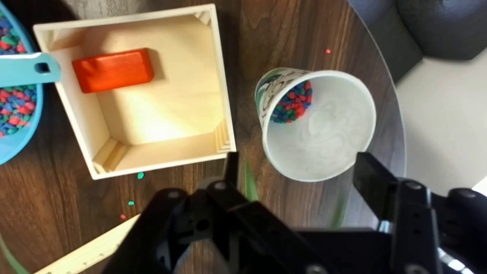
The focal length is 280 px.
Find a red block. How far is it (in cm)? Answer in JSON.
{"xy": [114, 70], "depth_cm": 24.9}
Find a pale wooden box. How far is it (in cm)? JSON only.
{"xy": [159, 110], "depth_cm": 29.9}
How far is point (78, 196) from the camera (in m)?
0.33
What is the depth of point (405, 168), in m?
0.39
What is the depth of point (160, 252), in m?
0.08
